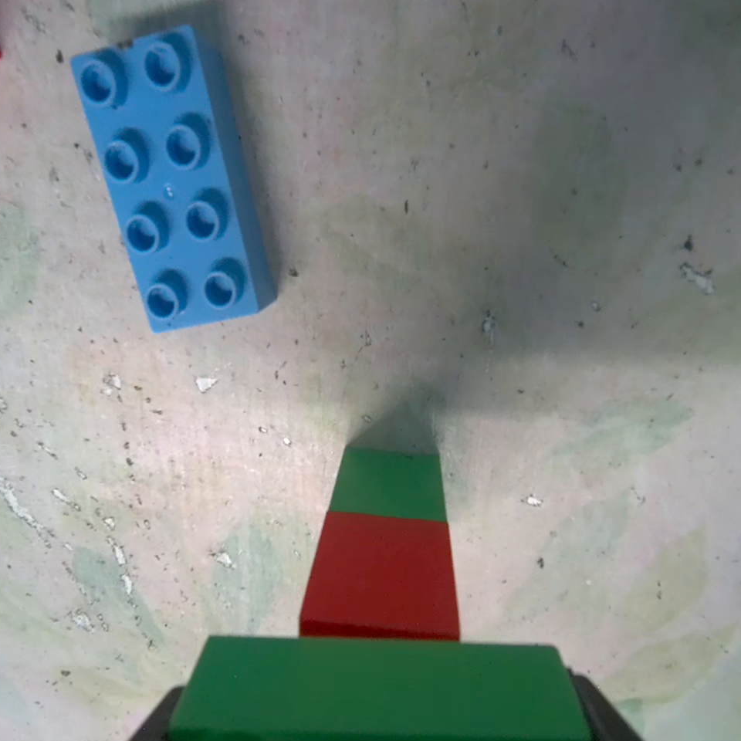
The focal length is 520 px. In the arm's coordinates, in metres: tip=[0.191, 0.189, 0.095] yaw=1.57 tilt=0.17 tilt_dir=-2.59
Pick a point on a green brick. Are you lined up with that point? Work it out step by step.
Green brick: pixel (381, 696)
Spot straight below the gripper: (368, 699)
Error right in the image ≈ 0.003 m
Error up in the image ≈ 0.015 m
Image right, in the arm's axes = (cos(yaw), sin(yaw)) = (cos(1.57), sin(1.57)) = (0.001, 1.000)
Image up, in the arm's axes = (-sin(yaw), cos(yaw)) = (-1.000, 0.001)
Move = error right × image right + error up × image up = 0.003 × (0.001, 1.000) + 0.015 × (-1.000, 0.001) = (-0.015, 0.003) m
New position = tip + move = (0.191, 0.189) + (-0.015, 0.003) = (0.176, 0.192) m
Distance to move = √((-0.015)² + 0.003²) = 0.015 m
Lined up (within 0.02 m)? 0.015 < 0.02, so yes
